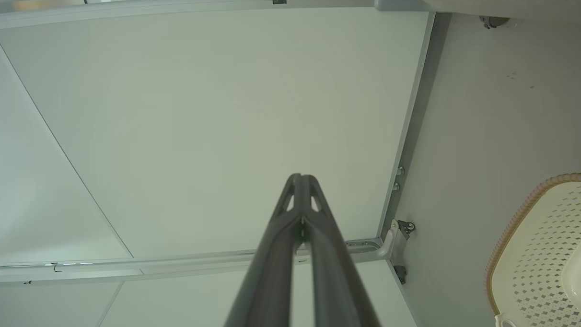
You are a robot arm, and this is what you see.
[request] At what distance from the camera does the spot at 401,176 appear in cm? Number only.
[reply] 98.8
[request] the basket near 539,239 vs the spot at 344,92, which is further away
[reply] spot at 344,92
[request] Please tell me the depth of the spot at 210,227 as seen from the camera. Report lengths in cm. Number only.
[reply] 102.2
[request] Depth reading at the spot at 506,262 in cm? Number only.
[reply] 38.2
